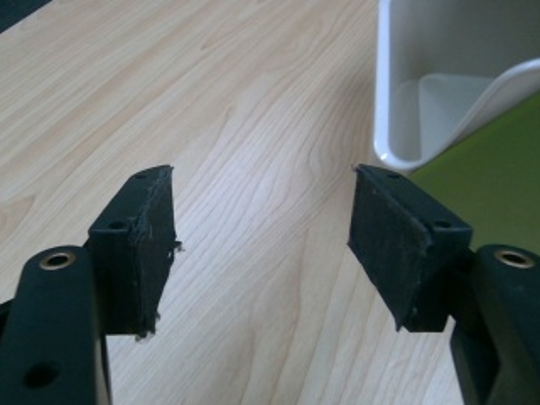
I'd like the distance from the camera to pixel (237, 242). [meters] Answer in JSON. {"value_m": 0.210}
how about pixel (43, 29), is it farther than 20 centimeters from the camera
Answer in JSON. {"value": true}
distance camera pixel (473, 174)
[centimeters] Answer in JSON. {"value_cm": 14.5}
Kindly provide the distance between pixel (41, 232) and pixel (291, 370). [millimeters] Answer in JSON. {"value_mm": 169}
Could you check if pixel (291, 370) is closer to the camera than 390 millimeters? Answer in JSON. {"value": true}
